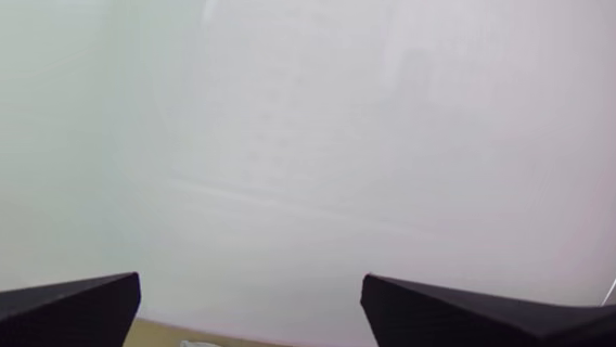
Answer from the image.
In the real scene, the point at 283,283 and the point at 71,35 are separated by 46 cm, point to point.
Ranking the point at 502,223 and the point at 124,56 by depth, the farther comes out as the point at 502,223.
From where the picture was taken, the point at 71,35 is about 37 cm away.
Along the optical axis, the point at 524,283 lies beyond the point at 67,25 by 31 cm.
The z-distance from the camera to the point at 283,283 is 55 cm.
From the lens, the point at 71,201 is about 43 cm away.
The distance of the point at 502,223 from the point at 124,56 is about 65 cm.
